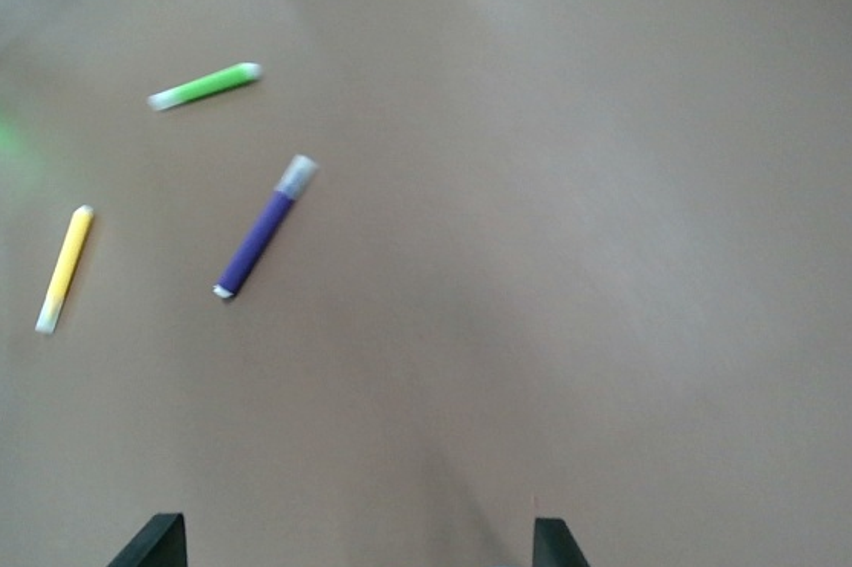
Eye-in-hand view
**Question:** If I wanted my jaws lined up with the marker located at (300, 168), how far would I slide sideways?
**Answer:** left: 7.1 centimeters

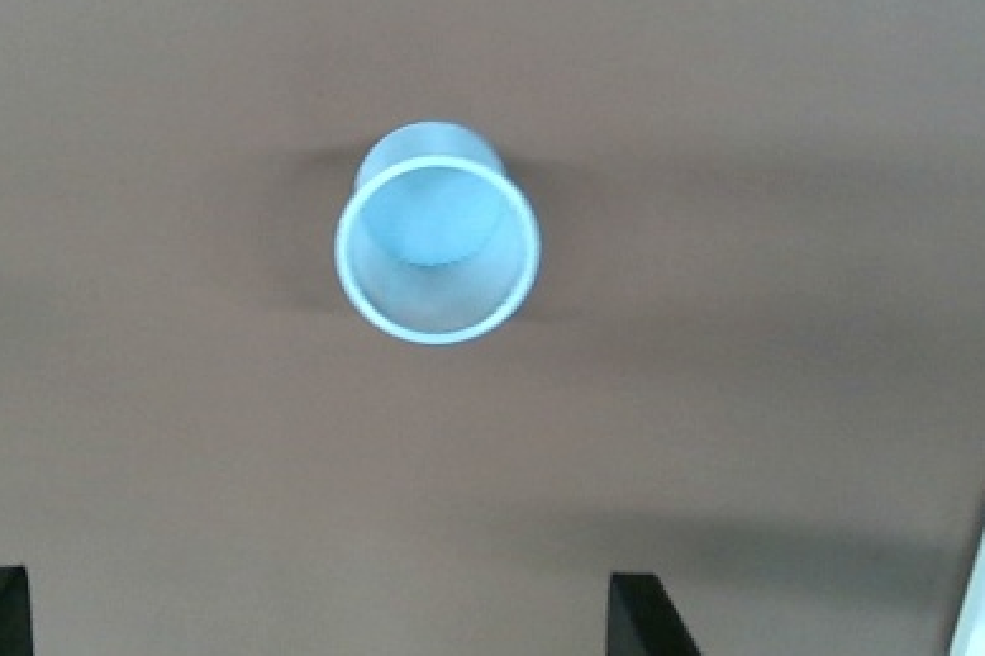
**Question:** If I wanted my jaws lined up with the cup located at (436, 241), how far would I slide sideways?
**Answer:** right: 3.7 centimeters

